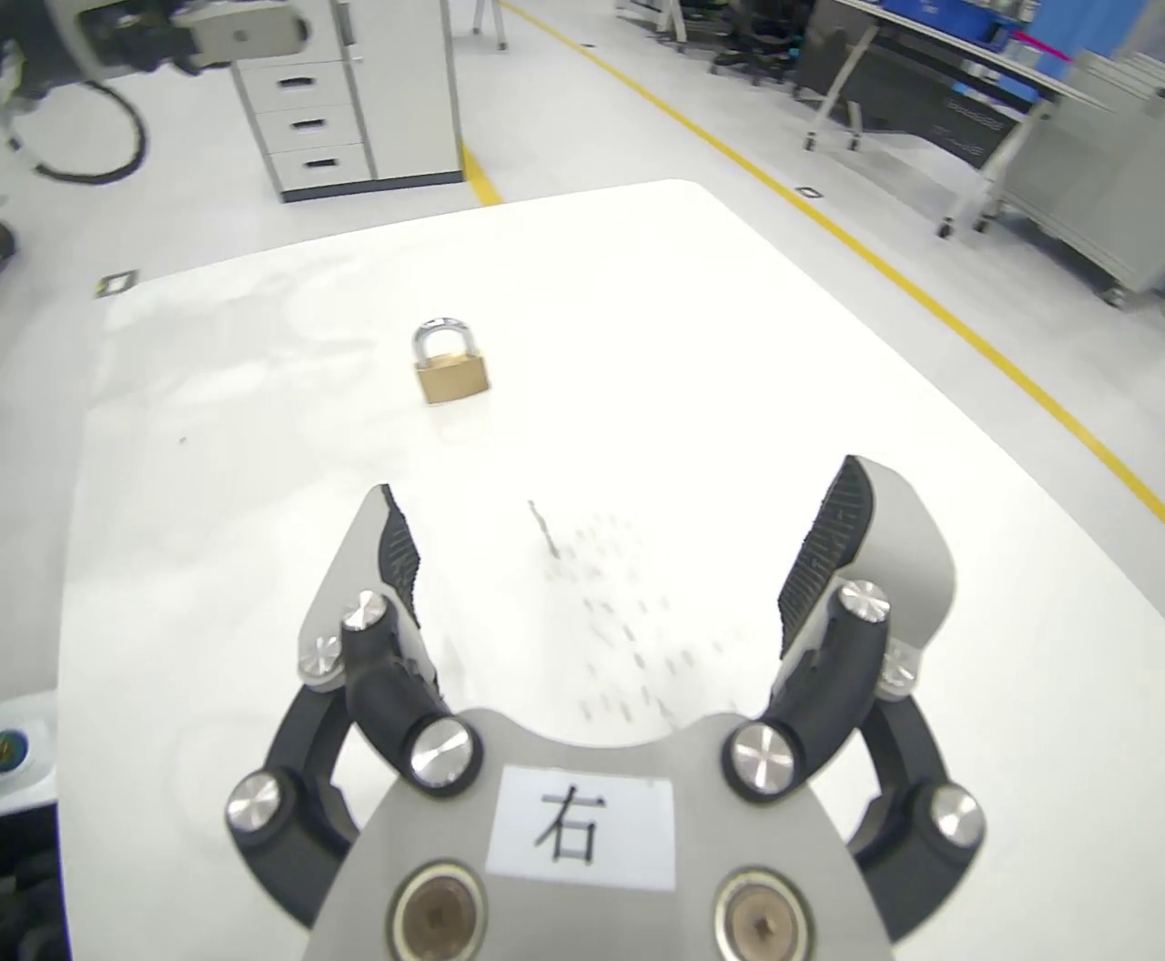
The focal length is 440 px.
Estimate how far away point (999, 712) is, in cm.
20.7
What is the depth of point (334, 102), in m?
1.428
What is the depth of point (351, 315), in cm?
34.9
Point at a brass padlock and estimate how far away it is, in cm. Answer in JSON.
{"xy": [447, 375], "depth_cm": 28.5}
